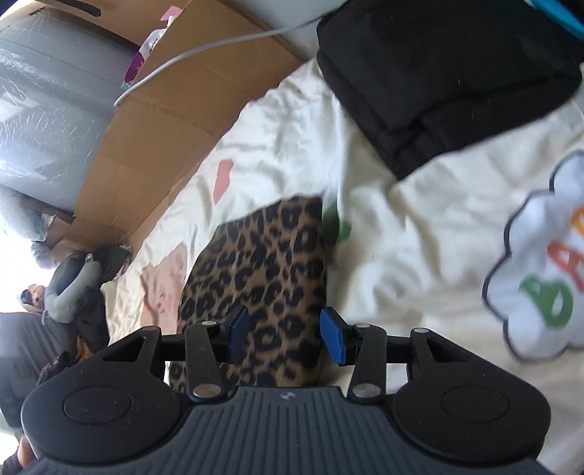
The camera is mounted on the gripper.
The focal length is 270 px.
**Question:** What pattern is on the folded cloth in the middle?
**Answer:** It has small light-brown spots scattered over a black background.

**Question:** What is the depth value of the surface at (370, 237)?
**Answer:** roughly 21.6 centimetres

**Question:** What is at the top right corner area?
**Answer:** It is a piece of black fabric that looks folded.

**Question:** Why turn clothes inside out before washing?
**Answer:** It helps protect their colours and outer surface from fading and wear.

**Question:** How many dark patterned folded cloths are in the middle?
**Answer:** Just one.

